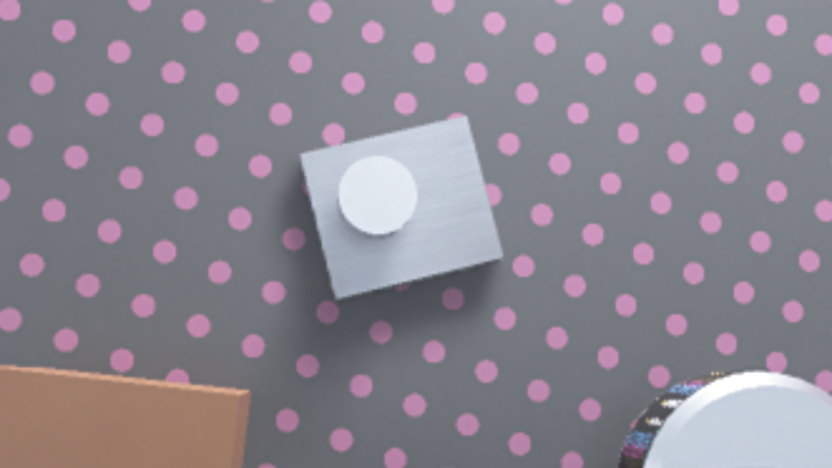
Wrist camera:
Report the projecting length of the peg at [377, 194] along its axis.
1.4 centimeters
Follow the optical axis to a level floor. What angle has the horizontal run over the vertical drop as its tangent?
10 deg
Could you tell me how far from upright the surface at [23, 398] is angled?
90 deg
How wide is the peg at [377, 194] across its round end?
2.6 centimeters
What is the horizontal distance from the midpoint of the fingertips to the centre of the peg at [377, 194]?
8.3 centimeters
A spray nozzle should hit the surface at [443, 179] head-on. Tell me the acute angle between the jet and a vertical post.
0 deg
